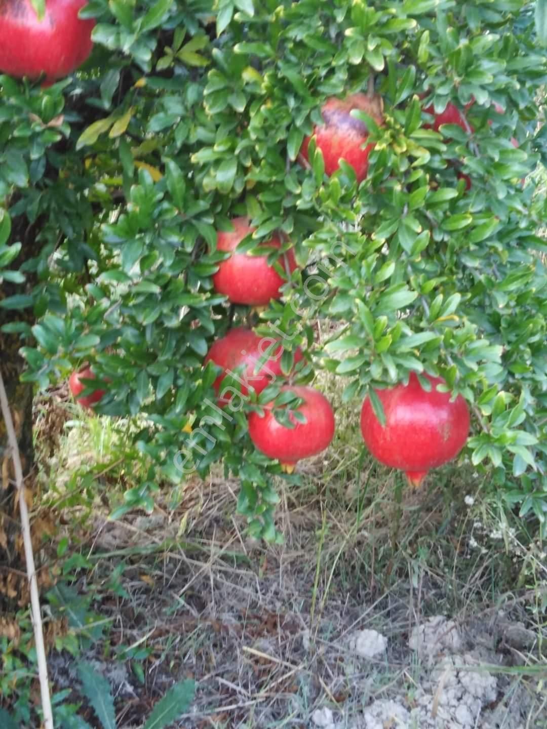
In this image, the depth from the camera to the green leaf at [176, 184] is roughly 100 centimeters.
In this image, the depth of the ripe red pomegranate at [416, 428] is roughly 96 centimeters.
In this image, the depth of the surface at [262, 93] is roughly 96 centimeters.
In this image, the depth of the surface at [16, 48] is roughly 89 centimeters.
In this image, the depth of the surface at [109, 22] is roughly 93 centimeters.
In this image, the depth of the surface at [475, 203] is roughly 98 centimeters.
